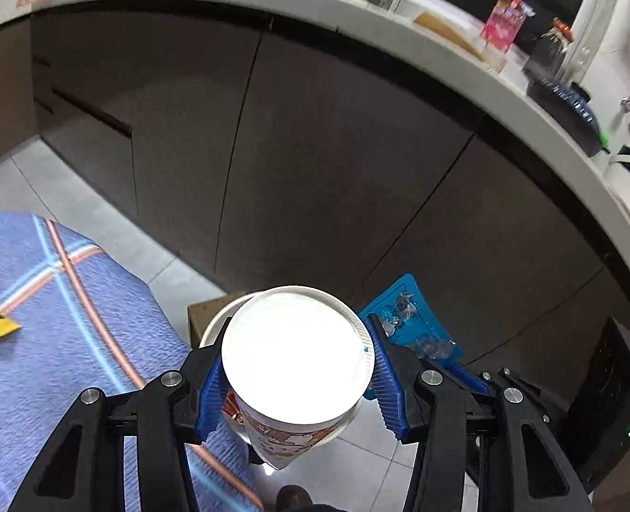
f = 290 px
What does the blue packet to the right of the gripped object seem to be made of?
Thin plastic or foil
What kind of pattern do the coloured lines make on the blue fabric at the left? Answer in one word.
Stripes
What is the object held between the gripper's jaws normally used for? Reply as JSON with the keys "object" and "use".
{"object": "cup", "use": "holding drinks"}
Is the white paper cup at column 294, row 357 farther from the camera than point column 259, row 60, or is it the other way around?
I'd go with point column 259, row 60.
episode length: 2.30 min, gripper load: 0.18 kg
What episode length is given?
2.30 min
